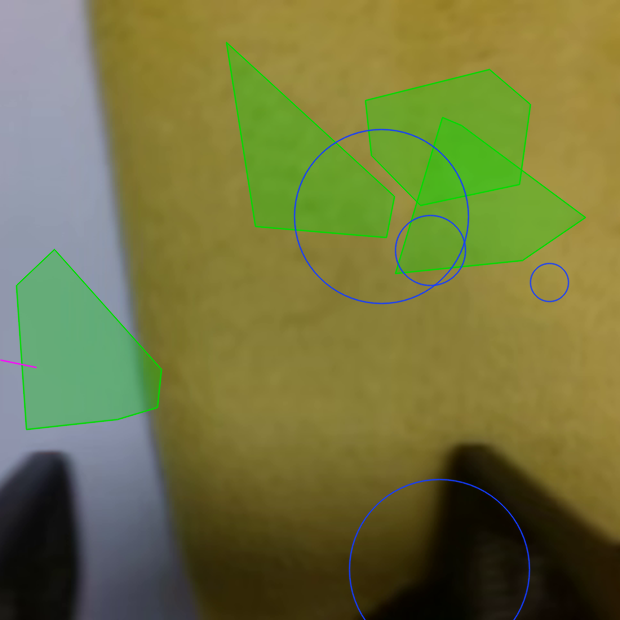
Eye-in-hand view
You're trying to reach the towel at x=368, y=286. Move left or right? Right.
